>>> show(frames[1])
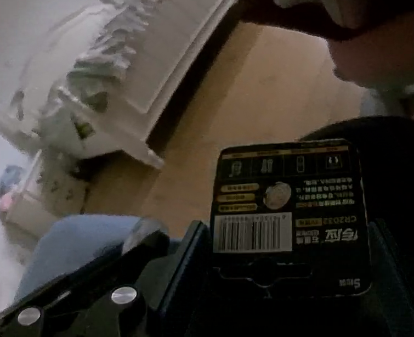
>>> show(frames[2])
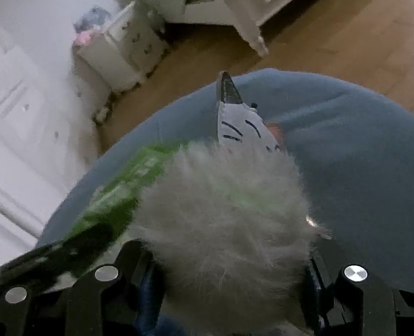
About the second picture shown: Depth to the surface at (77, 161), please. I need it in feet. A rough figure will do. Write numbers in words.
Five feet.

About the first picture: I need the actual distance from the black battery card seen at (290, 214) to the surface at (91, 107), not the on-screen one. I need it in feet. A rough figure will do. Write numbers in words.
Six feet.

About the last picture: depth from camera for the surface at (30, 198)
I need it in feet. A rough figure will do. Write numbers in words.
Three feet.

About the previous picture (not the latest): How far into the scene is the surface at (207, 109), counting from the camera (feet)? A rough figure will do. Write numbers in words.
Six feet.

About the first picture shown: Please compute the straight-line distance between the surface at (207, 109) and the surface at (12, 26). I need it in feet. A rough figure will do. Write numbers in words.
Ten feet.

